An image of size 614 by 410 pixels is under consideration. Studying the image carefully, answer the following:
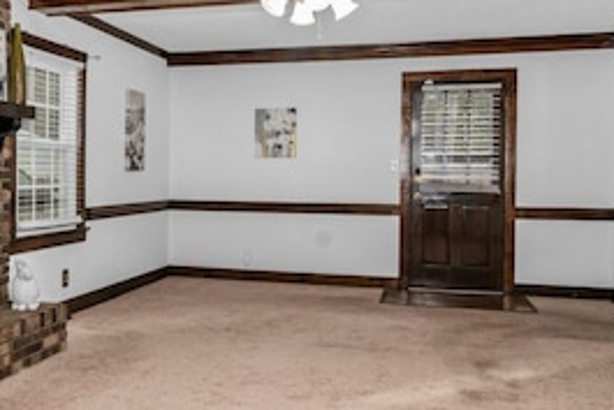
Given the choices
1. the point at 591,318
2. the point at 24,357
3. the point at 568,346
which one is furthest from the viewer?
the point at 591,318

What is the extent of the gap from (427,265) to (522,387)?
3.51 meters

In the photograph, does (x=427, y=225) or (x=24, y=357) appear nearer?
(x=24, y=357)

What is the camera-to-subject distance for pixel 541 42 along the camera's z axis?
748 cm

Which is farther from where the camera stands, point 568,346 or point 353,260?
point 353,260

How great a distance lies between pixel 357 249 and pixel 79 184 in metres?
3.06

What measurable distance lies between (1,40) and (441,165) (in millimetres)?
4641

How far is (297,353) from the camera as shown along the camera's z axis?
502 cm

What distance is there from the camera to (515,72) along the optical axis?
760cm

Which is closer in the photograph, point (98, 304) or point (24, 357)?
point (24, 357)

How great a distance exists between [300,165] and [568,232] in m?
2.62

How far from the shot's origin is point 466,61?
7626 mm

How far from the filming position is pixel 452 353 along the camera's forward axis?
520 centimetres

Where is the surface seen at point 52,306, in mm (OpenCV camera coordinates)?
(-1618, 649, 4651)

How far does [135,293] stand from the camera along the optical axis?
714 cm

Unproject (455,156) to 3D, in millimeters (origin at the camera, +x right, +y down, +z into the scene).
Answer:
(1426, -488, 7888)

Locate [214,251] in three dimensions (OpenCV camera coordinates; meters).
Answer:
(-1.02, 0.50, 8.19)

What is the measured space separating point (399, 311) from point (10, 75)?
3.71 m

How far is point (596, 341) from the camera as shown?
5724 millimetres

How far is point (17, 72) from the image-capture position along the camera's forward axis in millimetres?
4602

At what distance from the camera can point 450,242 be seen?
7.85 meters

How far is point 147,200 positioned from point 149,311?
170 cm

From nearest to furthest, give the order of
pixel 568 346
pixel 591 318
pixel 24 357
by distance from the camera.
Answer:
pixel 24 357, pixel 568 346, pixel 591 318
